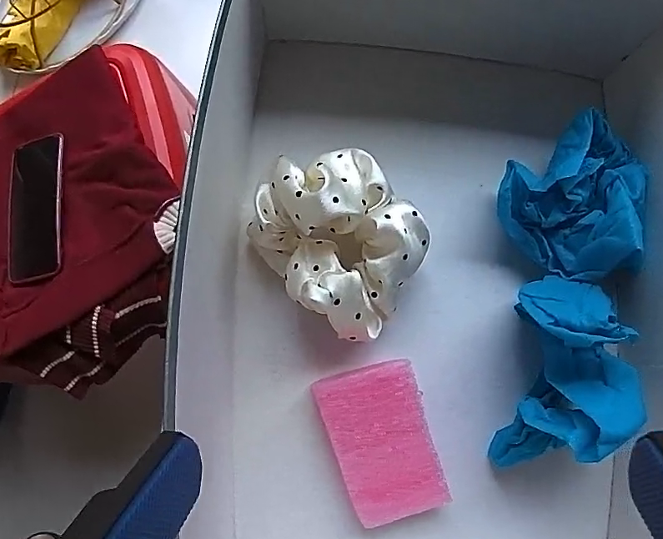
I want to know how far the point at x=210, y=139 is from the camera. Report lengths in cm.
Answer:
17.2 cm
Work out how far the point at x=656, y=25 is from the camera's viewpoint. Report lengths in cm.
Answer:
19.9 cm
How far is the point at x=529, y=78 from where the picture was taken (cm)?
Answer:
26.4 cm
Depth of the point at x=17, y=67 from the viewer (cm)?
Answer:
82.7 cm
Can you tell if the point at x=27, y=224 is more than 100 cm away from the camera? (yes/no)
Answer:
No
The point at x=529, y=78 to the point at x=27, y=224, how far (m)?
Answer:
0.510 m
